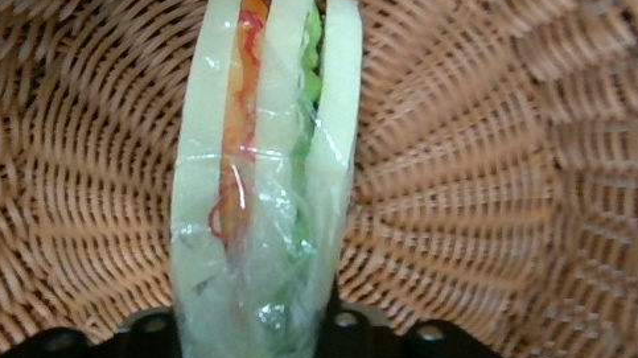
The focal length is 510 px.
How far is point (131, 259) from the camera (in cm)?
21.5
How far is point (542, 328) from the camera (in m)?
0.209
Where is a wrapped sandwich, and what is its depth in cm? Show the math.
Position in the image: (262, 190)
Opposite edges: (170, 198), (347, 214)
Size in the image = sqrt((347 - 170)**2 + (214 - 198)**2) = 178 px
True size ~ 5.1 cm
Depth = focal length * true size / size in the image = 510 * 5.1 / 178 = 14.6 cm
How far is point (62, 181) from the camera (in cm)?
20.8
